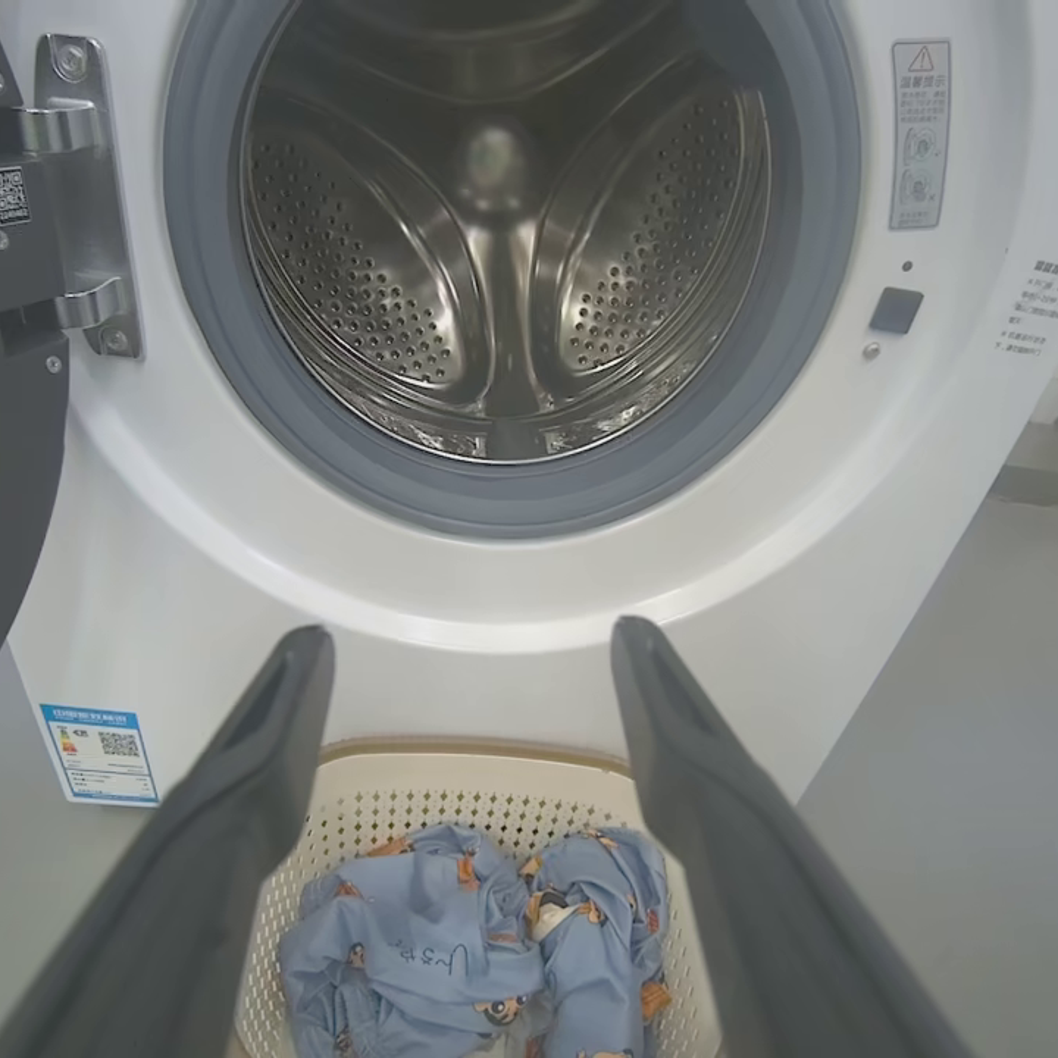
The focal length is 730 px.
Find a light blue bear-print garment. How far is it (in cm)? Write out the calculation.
Pixel: (410, 960)
Opposite edges: (282, 975), (524, 926)
Apparent span = √((524 - 282)² + (975 - 926)²) = 247 px
Actual span ≈ 15.3 cm
Distance from the camera = focal length × actual span / apparent span = 730 × 15.3 / 247 = 45.2 cm
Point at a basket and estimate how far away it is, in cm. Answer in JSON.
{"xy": [391, 791], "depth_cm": 51.4}
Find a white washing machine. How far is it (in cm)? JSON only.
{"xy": [143, 332], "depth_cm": 36.2}
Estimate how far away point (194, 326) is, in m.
0.36
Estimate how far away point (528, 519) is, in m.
0.44
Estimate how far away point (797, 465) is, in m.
0.42
